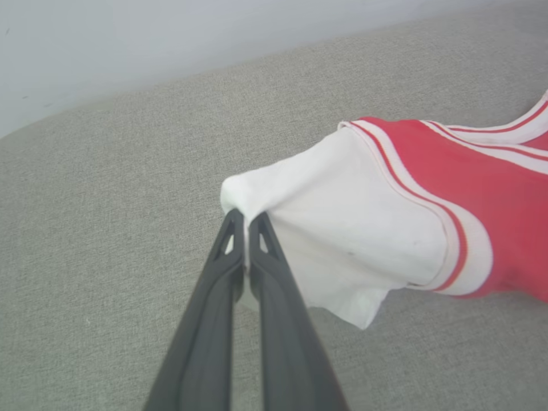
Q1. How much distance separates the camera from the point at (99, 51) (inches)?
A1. It's 17.0 in away.

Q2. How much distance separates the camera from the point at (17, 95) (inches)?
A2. It's 17.7 in away.

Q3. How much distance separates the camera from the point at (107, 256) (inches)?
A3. It's 8.9 in away.

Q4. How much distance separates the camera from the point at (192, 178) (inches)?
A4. It's 10.0 in away.

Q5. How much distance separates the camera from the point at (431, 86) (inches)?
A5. It's 11.4 in away.

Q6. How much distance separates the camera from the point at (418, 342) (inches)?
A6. It's 7.4 in away.

